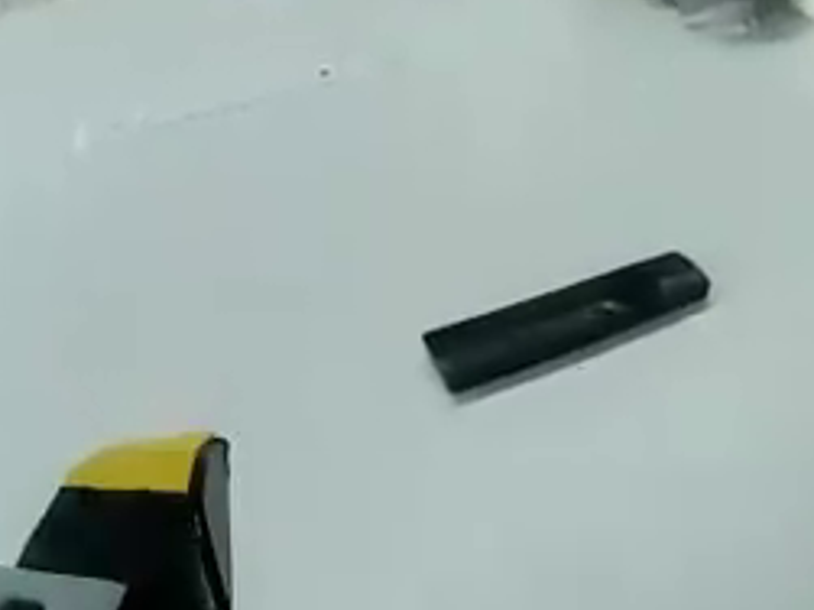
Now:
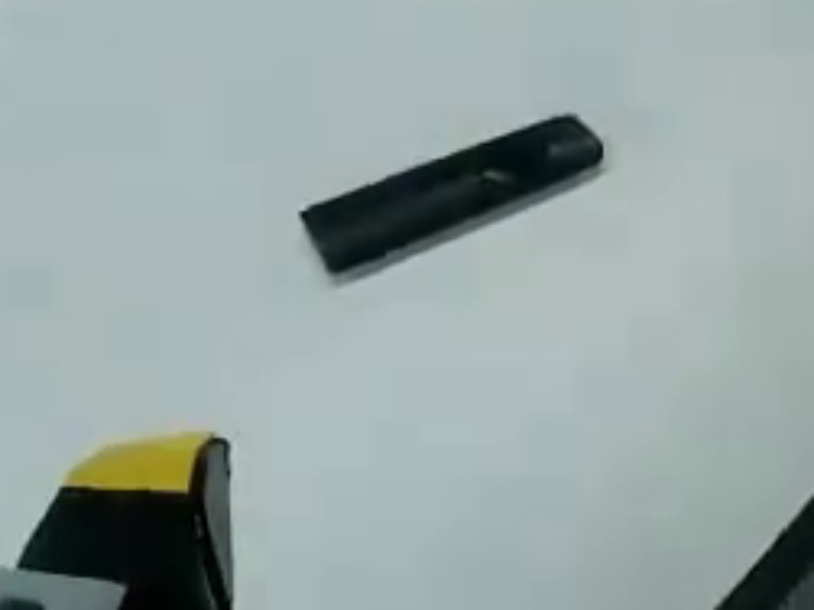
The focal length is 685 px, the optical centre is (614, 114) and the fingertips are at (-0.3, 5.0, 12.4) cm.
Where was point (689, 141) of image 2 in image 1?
[790, 276]
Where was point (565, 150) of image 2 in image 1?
[674, 285]
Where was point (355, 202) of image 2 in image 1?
[476, 328]
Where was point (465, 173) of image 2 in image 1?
[580, 303]
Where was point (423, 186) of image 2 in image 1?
[541, 314]
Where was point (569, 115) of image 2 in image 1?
[676, 252]
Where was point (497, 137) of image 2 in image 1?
[610, 271]
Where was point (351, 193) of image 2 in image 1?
[472, 319]
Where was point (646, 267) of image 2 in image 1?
[750, 395]
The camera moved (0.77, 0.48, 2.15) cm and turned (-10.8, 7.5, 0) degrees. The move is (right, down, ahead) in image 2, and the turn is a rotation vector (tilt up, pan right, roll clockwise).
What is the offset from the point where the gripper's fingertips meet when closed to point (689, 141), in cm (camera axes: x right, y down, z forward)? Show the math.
Same point in image 1: (790, 276)
Lens distortion: small
Corrected for the turn = (790, 276) rotated by (10.8, -7.5, 0) degrees = (694, 142)
Parallax in x = 694 − 689 = 5 px, too small to triangulate
Depth by eye ≈ 38.2 cm
Right of the camera = (x − centre x) × depth ÷ focal length = (689 − 614) × 38.2 ÷ 685 = 4.2 cm
Down from the camera = (y − centre y) × depth ÷ focal length = (141 − 114) × 38.2 ÷ 685 = 1.5 cm
From the fingertips = (right, down, depth) − fingertips = (4.2, 1.5, 38.2) − (-0.3, 5.0, 12.4) = (4.5, -3.5, 25.8) cm
Would the fingertips close on that exact spot? no
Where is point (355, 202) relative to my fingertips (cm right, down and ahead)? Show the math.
Same point in image 1: (476, 328)
Lens distortion: too large to triangulate
Depth by eye ≈ 29.3 cm
Right of the camera ≈ -11.8 cm
Down from the camera ≈ 4.0 cm
From the fingertips = (right, down, depth) − fingertips = (-11.8, 4.0, 29.3) − (-0.3, 5.0, 12.4) = (-11.5, -1.0, 16.9) cm
Would the fingertips close on that exact spot? no
